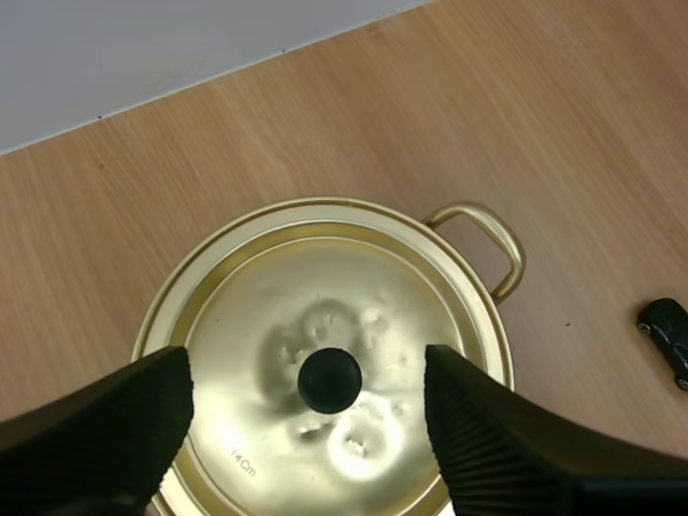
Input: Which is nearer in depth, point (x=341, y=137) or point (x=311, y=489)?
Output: Going with point (x=311, y=489).
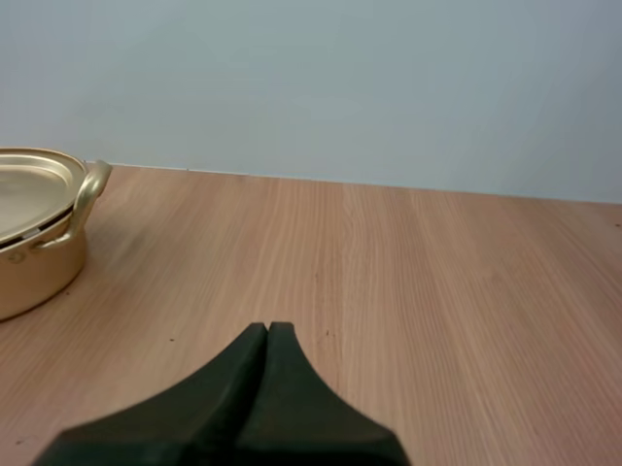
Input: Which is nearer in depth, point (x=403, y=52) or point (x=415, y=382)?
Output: Going with point (x=415, y=382).
